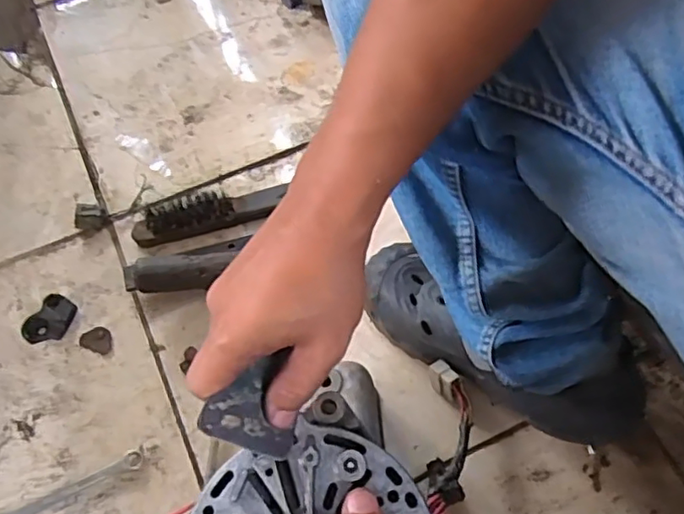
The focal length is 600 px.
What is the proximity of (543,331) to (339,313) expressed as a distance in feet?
0.74

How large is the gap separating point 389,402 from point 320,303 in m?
0.33

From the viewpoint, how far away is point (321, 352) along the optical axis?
0.998 ft

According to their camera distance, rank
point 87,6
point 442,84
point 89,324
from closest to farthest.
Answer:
point 442,84, point 89,324, point 87,6

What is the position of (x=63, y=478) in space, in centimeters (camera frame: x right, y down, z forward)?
(-25.9, 20.6, 55.7)

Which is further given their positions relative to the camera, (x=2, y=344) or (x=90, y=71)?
(x=90, y=71)

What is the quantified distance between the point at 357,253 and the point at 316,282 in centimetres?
2.5

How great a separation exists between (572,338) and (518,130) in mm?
201

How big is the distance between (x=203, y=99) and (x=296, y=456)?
0.57 m

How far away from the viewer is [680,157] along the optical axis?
29.7 centimetres

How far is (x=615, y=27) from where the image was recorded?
312 millimetres

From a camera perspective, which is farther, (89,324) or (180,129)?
(180,129)

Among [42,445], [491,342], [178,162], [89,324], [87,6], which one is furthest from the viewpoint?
[87,6]

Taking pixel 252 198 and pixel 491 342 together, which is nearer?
pixel 491 342

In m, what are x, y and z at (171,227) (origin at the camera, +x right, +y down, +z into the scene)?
(-0.186, -0.032, 0.653)

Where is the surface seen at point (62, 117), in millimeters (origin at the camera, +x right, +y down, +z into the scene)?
(-358, -179, 767)

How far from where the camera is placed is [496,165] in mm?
387

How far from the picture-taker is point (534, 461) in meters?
0.57

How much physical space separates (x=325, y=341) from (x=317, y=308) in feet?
0.06

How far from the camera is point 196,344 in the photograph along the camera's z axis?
0.62 meters

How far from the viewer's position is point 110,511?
54.5cm

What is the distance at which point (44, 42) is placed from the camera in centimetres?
83.1

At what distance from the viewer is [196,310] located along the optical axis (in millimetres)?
639
